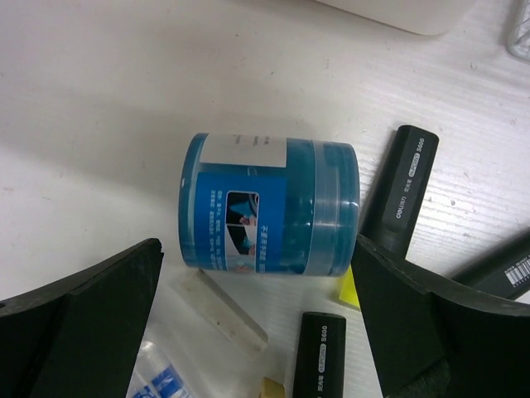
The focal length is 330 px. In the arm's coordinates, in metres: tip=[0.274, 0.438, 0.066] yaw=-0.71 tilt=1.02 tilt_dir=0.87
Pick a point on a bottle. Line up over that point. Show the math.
Bottle: at (155, 379)
Where the gripper would land: (255, 243)
Error right in the picture ≈ -0.054 m
Error up in the picture ≈ -0.070 m
Picture right, in the arm's axes = (cos(yaw), sin(yaw)) = (cos(-0.71), sin(-0.71)) = (0.758, -0.652)
Picture up, in the arm's axes = (-sin(yaw), cos(yaw)) = (0.652, 0.758)
Move = error right * picture right + error up * picture up = -0.054 * (0.758, -0.652) + (-0.070) * (0.652, 0.758) = (-0.087, -0.018) m
New position = tip + move = (0.274, 0.438) + (-0.087, -0.018) = (0.187, 0.420) m
Length of the move = sqrt((-0.087)^2 + (-0.018)^2) = 0.089 m
Lined up before the move (within 0.02 m)? 0.089 >= 0.02, so no
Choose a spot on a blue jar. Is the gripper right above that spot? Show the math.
Blue jar: at (269, 203)
Where the gripper would land: (255, 243)
Error right in the picture ≈ 0.007 m
Error up in the picture ≈ 0.015 m
Picture right, in the arm's axes = (cos(yaw), sin(yaw)) = (cos(-0.71), sin(-0.71)) = (0.758, -0.652)
Picture up, in the arm's axes = (-sin(yaw), cos(yaw)) = (0.652, 0.758)
Move = error right * picture right + error up * picture up = 0.007 * (0.758, -0.652) + 0.015 * (0.652, 0.758) = (0.015, 0.007) m
New position = tip + move = (0.274, 0.438) + (0.015, 0.007) = (0.289, 0.445) m
Length of the move = sqrt(0.015^2 + 0.007^2) = 0.017 m
Lined up (within 0.02 m)? 0.017 < 0.02, so yes
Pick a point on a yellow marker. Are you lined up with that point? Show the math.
Yellow marker: at (349, 292)
Where the gripper would land: (255, 243)
Error right in the picture ≈ 0.048 m
Error up in the picture ≈ -0.026 m
Picture right, in the arm's axes = (cos(yaw), sin(yaw)) = (cos(-0.71), sin(-0.71)) = (0.758, -0.652)
Picture up, in the arm's axes = (-sin(yaw), cos(yaw)) = (0.652, 0.758)
Move = error right * picture right + error up * picture up = 0.048 * (0.758, -0.652) + (-0.026) * (0.652, 0.758) = (0.019, -0.051) m
New position = tip + move = (0.274, 0.438) + (0.019, -0.051) = (0.293, 0.387) m
Length of the move = sqrt(0.019^2 + (-0.051)^2) = 0.054 m
Lined up (within 0.02 m)? 0.054 >= 0.02, so no
